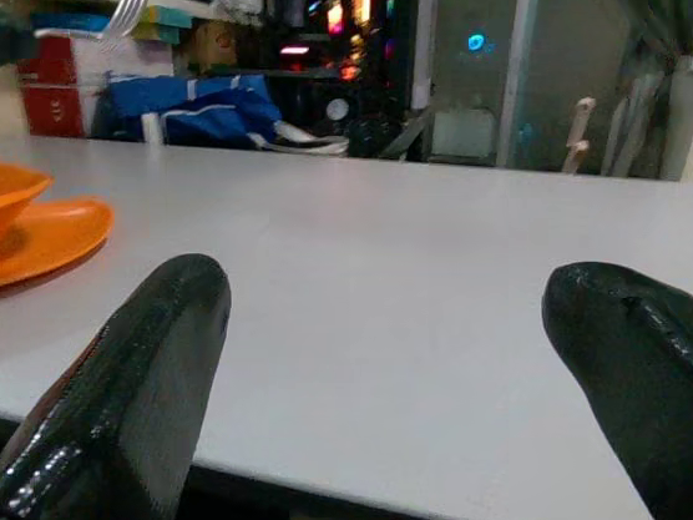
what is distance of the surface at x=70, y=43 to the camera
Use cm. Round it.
92 cm
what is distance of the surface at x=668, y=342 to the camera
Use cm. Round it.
7 cm
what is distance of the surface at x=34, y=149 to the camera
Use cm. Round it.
81 cm
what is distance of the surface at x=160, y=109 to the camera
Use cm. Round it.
89 cm
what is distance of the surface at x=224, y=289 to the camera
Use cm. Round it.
10 cm
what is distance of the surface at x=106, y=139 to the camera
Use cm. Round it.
101 cm
